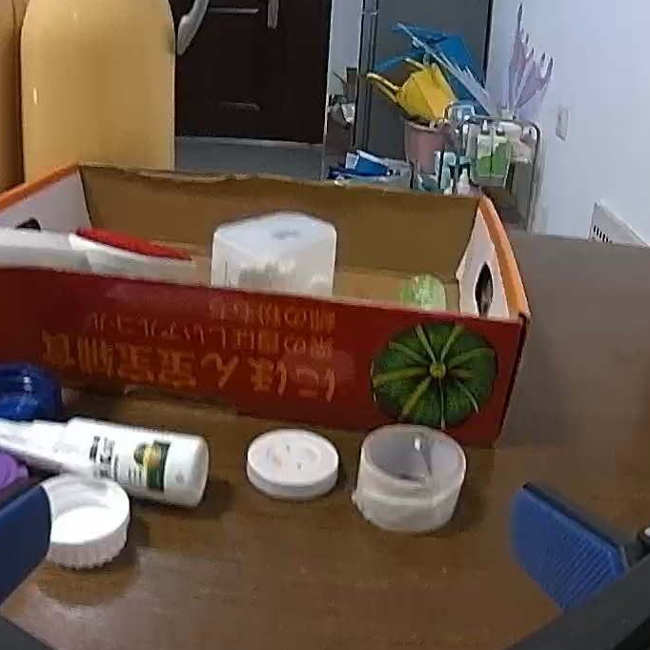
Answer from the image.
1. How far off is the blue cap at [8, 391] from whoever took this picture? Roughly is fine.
34 centimetres
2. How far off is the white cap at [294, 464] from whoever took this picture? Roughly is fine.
31 centimetres
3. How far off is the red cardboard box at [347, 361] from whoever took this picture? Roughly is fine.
33 centimetres
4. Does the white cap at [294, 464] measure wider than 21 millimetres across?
Yes
